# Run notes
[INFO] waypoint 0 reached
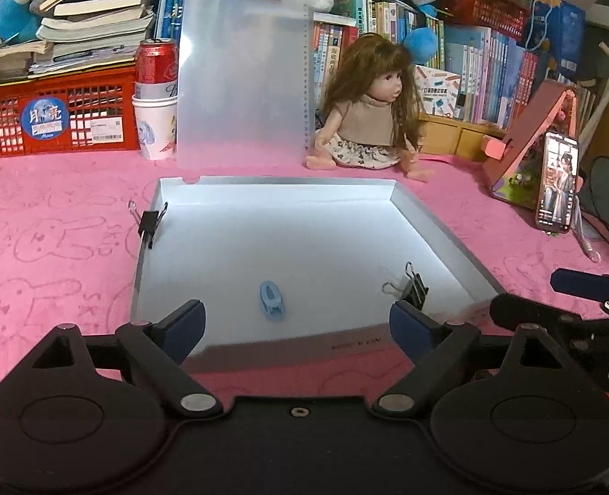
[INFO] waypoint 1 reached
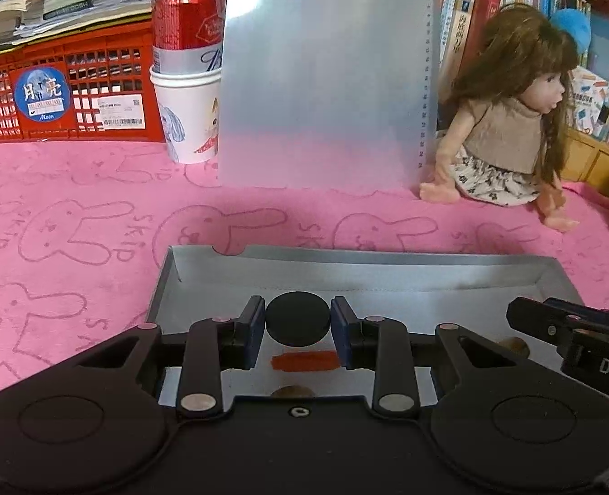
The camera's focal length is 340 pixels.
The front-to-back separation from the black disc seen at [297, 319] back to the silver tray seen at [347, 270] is 56 mm.
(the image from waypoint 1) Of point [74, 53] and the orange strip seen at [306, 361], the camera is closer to the orange strip seen at [306, 361].
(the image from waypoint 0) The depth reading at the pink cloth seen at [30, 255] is 260 mm.
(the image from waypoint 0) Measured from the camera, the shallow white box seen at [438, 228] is 363 mm away.
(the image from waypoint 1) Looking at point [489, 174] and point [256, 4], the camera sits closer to point [256, 4].
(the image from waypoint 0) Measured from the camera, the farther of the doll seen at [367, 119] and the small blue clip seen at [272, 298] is the doll.
